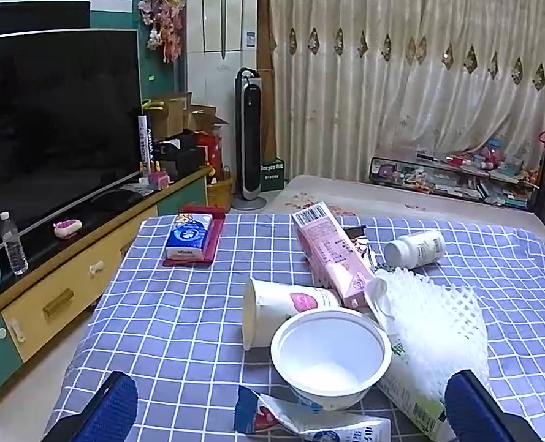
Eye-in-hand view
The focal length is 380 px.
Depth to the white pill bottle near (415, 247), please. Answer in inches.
Roughly 19 inches from the viewpoint.
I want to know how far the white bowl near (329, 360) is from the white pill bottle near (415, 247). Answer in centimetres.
Close to 23 centimetres.
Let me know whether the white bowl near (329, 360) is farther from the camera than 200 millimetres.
yes
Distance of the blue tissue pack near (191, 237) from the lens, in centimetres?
Estimated at 51 centimetres.
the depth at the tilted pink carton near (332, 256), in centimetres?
The depth is 37 centimetres.
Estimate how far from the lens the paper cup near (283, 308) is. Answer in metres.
It's 0.32 metres away.
